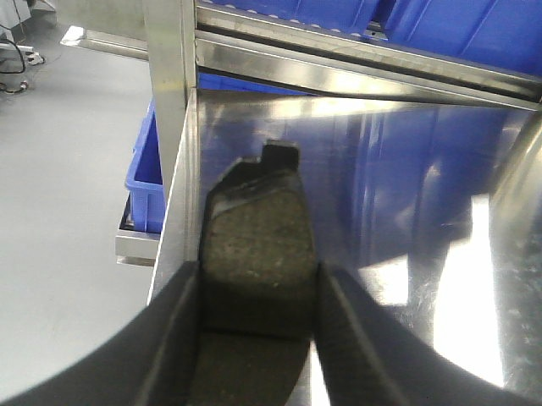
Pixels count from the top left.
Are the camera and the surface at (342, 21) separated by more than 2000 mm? No.
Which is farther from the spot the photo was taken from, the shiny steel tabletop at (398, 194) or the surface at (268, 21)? The surface at (268, 21).
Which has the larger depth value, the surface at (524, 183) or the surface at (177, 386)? The surface at (524, 183).
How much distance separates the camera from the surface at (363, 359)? About 73 mm.
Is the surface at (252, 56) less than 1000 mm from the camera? Yes.
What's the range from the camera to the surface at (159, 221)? About 910 mm.
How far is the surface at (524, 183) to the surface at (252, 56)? About 384 mm.
